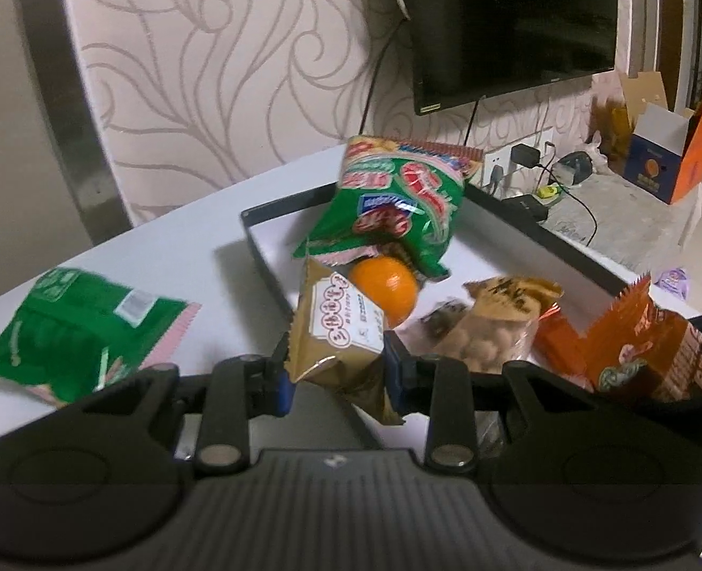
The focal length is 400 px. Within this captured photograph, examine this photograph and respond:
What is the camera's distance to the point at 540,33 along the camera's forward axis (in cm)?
64.2

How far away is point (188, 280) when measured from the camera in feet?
0.98

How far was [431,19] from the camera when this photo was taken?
488mm

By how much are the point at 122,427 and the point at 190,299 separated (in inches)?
9.15

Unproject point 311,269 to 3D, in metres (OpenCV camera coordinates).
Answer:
(-0.015, -0.006, 0.147)

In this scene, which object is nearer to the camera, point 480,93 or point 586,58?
point 480,93

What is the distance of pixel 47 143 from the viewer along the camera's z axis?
0.32m

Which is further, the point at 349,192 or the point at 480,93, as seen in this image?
the point at 480,93

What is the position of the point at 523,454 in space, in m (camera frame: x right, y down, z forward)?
(0.030, 0.030, 0.060)

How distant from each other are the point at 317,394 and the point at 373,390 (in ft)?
0.29

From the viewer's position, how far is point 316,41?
496mm

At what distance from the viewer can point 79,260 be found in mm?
333

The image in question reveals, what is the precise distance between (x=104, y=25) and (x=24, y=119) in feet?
0.48

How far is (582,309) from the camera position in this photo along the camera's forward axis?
0.756 ft

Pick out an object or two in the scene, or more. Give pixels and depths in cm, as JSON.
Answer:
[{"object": "dark TV", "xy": [513, 1], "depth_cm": 55.3}, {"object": "tan packet", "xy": [339, 338], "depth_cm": 12.9}, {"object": "white table", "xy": [187, 258], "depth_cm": 32.2}, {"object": "green bag", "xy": [80, 333], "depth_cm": 18.3}]

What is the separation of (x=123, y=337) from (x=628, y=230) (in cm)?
112.4

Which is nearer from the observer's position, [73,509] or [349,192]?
[73,509]

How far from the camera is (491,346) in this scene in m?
0.18
